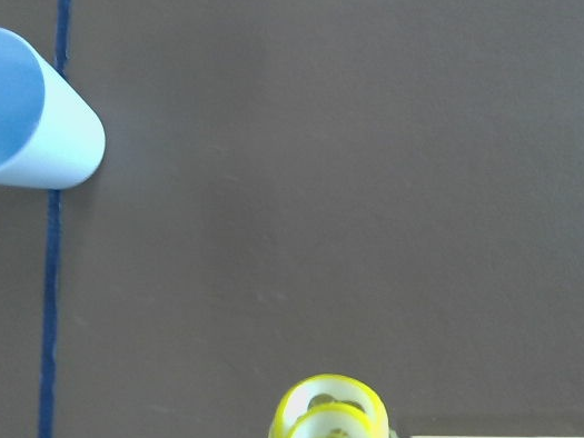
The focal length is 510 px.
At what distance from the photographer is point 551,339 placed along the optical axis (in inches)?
11.20

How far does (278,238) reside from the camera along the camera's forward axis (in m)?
0.308

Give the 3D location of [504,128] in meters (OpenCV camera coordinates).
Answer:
(0.124, -0.053, 0.299)

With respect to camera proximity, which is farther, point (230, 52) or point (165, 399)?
point (230, 52)

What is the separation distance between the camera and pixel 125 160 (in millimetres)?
324

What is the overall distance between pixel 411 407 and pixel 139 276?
17.5 cm

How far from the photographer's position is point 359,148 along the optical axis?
0.308 m

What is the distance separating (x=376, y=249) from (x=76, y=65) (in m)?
0.229

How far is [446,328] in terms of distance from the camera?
29.1 centimetres

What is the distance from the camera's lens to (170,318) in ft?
1.014

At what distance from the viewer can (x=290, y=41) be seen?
0.320 meters

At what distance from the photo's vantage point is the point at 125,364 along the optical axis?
308 millimetres

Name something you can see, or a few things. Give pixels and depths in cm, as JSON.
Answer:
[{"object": "lemon slice", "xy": [332, 429], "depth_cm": 15.3}]

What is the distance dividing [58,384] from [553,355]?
285mm

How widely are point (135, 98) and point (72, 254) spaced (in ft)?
0.347

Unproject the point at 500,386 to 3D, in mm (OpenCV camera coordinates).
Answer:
(114, 91, 285)
